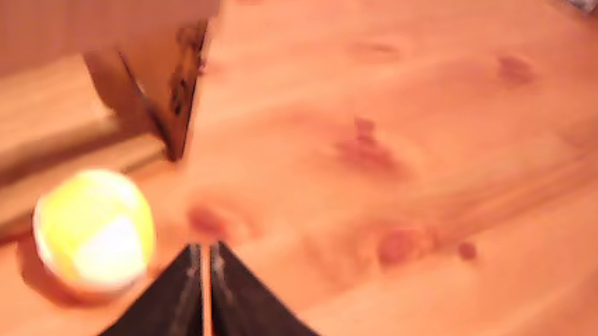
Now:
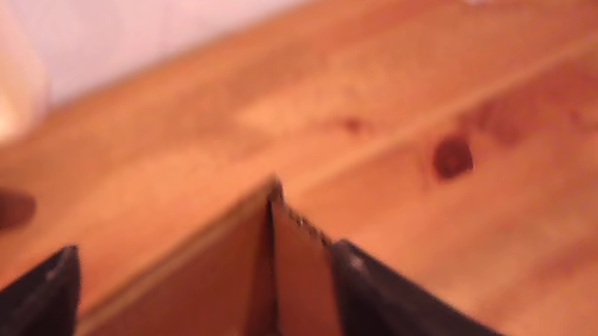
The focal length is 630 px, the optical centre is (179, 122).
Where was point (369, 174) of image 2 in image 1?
out of view
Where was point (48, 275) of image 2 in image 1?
on the gripper
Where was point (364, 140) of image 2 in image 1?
out of view
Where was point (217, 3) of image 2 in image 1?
out of view
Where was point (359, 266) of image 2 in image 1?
on the gripper
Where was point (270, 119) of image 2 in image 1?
out of view
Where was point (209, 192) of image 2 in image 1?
out of view
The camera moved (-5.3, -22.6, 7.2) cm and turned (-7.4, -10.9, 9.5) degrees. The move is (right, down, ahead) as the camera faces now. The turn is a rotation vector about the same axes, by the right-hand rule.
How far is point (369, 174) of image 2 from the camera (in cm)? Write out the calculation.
Same point in image 1: out of view, so can't triangulate
Depth ≈ 43.2 cm
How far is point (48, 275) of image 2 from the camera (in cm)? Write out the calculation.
Same point in image 1: it moves with the camera, so can't triangulate
Depth ≈ 11.2 cm
